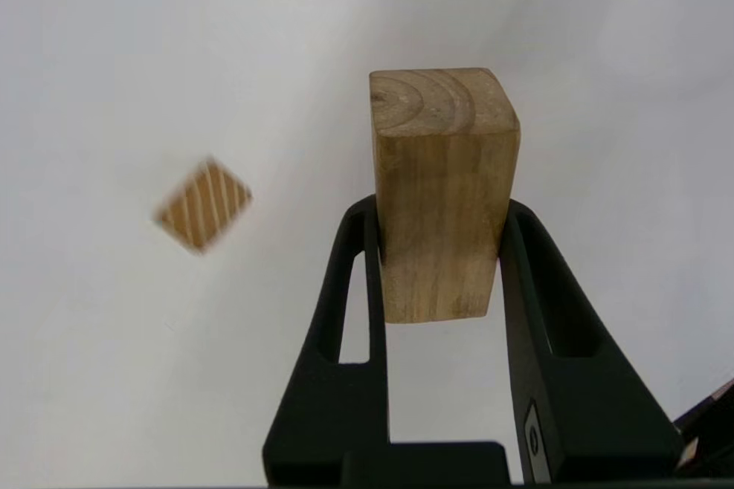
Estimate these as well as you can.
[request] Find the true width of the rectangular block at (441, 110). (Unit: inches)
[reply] approximately 1.1 in
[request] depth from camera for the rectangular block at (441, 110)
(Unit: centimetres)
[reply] approximately 9.9 cm
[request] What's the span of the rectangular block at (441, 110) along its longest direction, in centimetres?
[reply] approximately 6.2 cm
